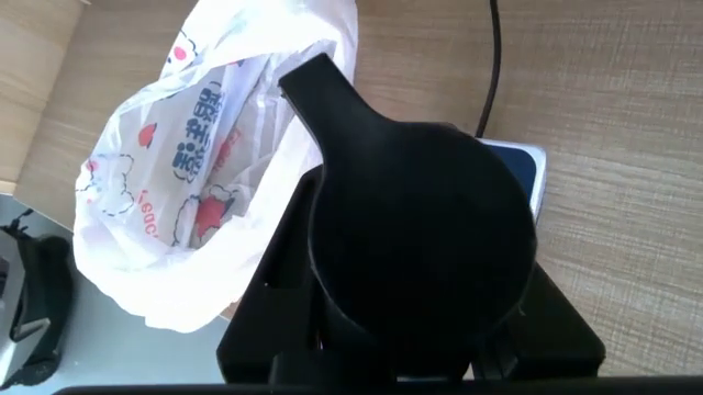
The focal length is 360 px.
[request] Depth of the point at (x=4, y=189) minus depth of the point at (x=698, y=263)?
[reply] 36.1 cm
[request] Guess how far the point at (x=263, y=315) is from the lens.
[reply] 7.6 cm
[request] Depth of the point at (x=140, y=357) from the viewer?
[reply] 129.9 cm
